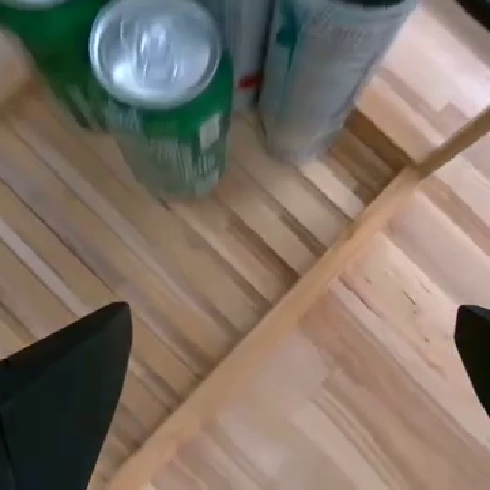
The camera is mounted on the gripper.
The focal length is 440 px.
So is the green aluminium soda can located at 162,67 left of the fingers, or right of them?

left

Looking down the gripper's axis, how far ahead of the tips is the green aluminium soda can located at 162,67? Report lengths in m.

about 0.10 meters

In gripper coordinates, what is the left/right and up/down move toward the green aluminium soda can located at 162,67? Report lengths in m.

left 0.05 meters; up 0.06 meters

